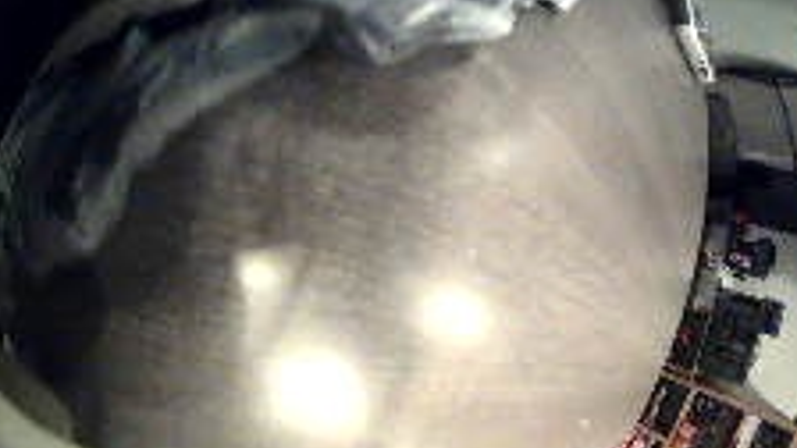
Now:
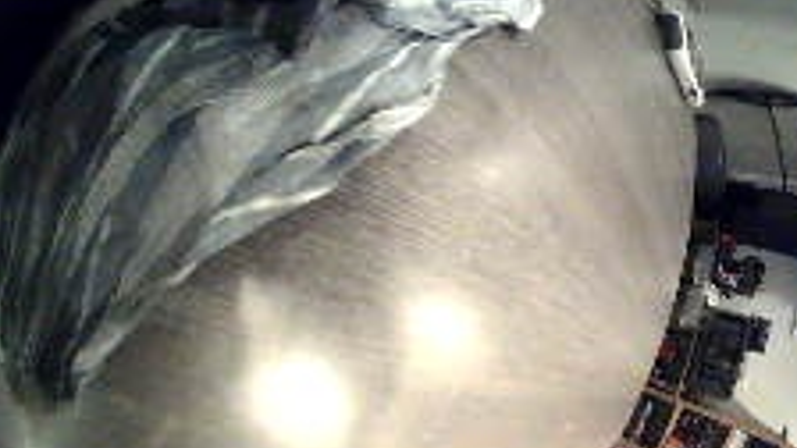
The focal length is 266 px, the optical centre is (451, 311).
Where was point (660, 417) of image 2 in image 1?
[674, 401]
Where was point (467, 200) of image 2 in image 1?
[476, 195]
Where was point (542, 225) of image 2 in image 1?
[554, 216]
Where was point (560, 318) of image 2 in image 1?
[574, 311]
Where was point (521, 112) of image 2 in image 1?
[530, 96]
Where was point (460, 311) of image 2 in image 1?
[470, 310]
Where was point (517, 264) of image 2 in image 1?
[529, 259]
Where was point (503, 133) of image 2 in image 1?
[513, 121]
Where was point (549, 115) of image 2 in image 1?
[559, 99]
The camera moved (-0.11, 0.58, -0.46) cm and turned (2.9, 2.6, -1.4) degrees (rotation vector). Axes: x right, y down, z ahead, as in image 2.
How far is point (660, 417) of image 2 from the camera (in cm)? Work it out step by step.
Same point in image 1: (674, 401)
Lens distortion: too large to triangulate
Estimated depth ~ 155.2 cm
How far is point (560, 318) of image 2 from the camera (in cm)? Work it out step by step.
Same point in image 1: (574, 311)
Lens distortion: small
Corrected for the turn = (574, 311) rotated by (-2.9, -2.6, 1.4) degrees = (560, 327)
Parallax in y = 327 - 318 = 9 px, too small to triangulate
Estimated depth ~ 17.2 cm
